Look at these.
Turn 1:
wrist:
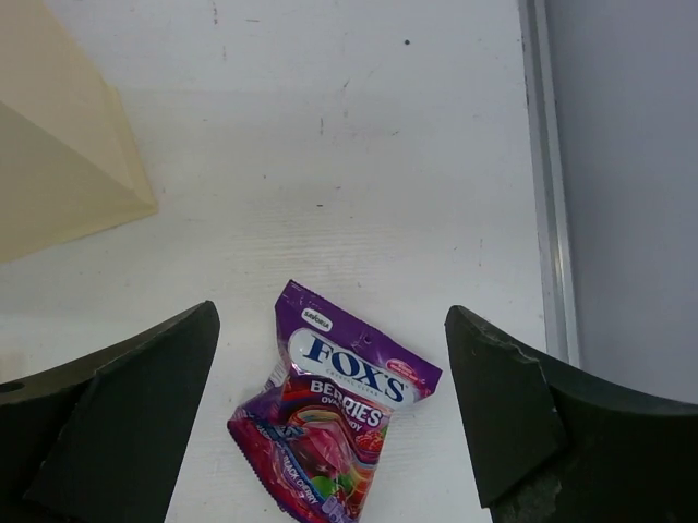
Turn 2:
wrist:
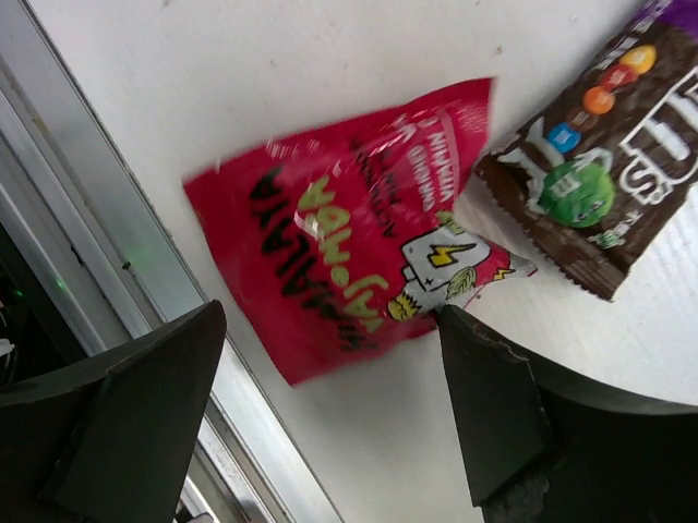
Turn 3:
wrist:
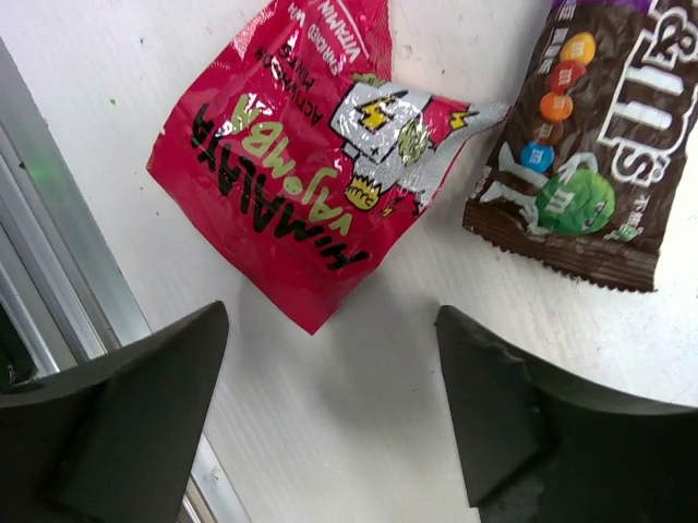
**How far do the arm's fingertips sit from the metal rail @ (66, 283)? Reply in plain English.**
Straight-line range from the fingertips to the metal rail @ (66, 283): 11.2 centimeters.

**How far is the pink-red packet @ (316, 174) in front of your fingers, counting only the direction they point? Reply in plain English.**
The forward distance from the fingertips along the tool axis to the pink-red packet @ (316, 174) is 2.3 centimeters.

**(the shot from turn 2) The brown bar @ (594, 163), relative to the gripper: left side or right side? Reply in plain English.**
Relative to the gripper, the brown bar @ (594, 163) is on the right.

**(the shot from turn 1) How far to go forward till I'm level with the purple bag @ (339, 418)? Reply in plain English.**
The forward offset of the purple bag @ (339, 418) from the gripper's fingertips along the tool axis is 2.3 centimeters.

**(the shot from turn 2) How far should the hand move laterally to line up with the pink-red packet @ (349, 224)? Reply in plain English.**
The lateral offset of the pink-red packet @ (349, 224) from the gripper fingertips is 0.6 centimeters right.

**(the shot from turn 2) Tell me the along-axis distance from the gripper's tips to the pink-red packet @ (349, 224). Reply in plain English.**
The remaining forward travel before the fingers are even with the pink-red packet @ (349, 224) is 1.1 centimeters.

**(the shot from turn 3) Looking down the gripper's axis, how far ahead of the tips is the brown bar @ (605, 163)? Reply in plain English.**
The fingertips would come level with the brown bar @ (605, 163) after a forward move of 1.6 centimeters.

